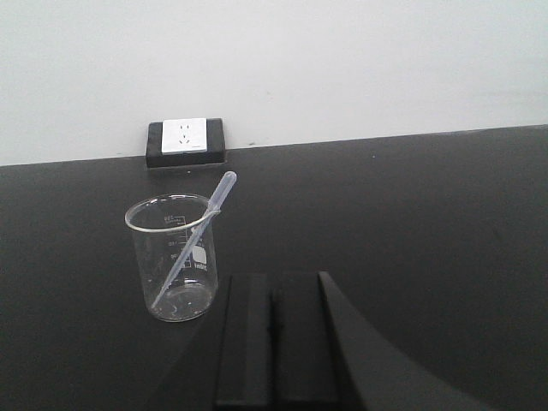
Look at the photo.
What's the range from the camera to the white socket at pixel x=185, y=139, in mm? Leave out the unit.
819
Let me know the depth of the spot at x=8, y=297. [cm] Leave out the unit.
43.6
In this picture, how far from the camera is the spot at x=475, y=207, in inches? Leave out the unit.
21.9
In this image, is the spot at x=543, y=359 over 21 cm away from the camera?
yes
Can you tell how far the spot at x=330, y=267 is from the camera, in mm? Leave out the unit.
443
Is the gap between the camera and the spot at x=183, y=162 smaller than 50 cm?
no
